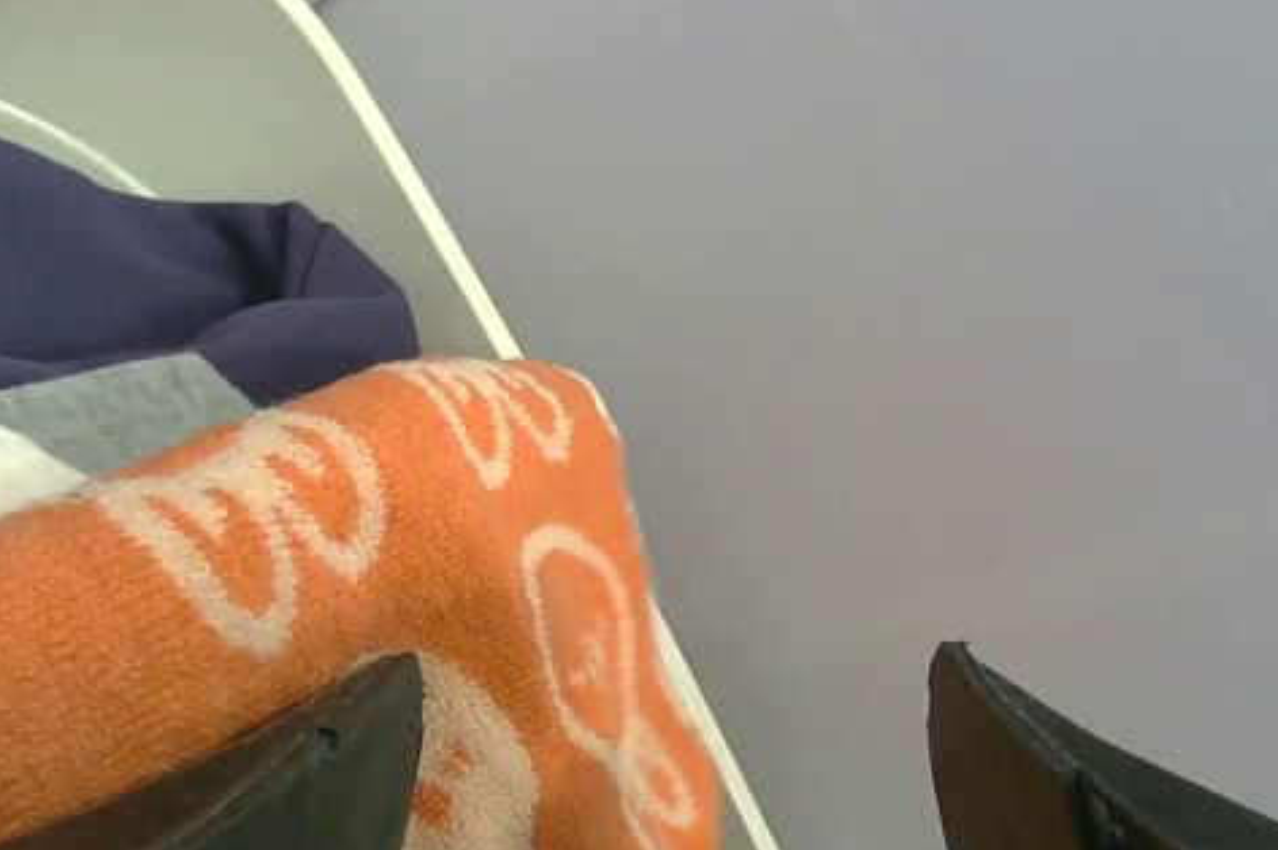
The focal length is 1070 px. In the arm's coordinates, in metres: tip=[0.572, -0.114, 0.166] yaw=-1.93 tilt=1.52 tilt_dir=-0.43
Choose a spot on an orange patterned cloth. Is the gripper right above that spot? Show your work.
Orange patterned cloth: at (226, 618)
Where the gripper would land: (562, 722)
Gap right in the picture ≈ -0.058 m
Gap up in the picture ≈ -0.011 m, after correcting for the viewing angle (in raw pixels, the point is above the landing spot)
Picture right, in the arm's axes = (cos(yaw), sin(yaw)) = (cos(-1.93), sin(-1.93)) = (-0.352, -0.936)
Picture up, in the arm's axes = (-sin(yaw), cos(yaw)) = (0.936, -0.352)
Move = gap right × picture right + gap up × picture up = -0.058 × (-0.352, -0.936) + (-0.011) × (0.936, -0.352) = (0.010, 0.058) m
Goal = tip + move = (0.572, -0.114) + (0.010, 0.058) = (0.582, -0.056) m
Distance to move = √(0.010² + 0.058²) = 0.059 m
Lined up (within 0.02 m)? 0.059 ≥ 0.02, so no
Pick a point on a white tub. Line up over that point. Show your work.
White tub: at (426, 209)
Where the gripper would land: (562, 722)
Gap right in the picture ≈ -0.016 m
Gap up in the picture ≈ 0.137 m
Picture right, in the arm's axes = (cos(yaw), sin(yaw)) = (cos(-1.93), sin(-1.93)) = (-0.352, -0.936)
Picture up, in the arm's axes = (-sin(yaw), cos(yaw)) = (0.936, -0.352)
Move = gap right × picture right + gap up × picture up = -0.016 × (-0.352, -0.936) + 0.137 × (0.936, -0.352) = (0.134, -0.033) m
Goal = tip + move = (0.572, -0.114) + (0.134, -0.033) = (0.706, -0.147) m
Distance to move = √(0.134² + (-0.033)²) = 0.138 m
Lined up before moving (within 0.02 m)? 0.138 ≥ 0.02, so no
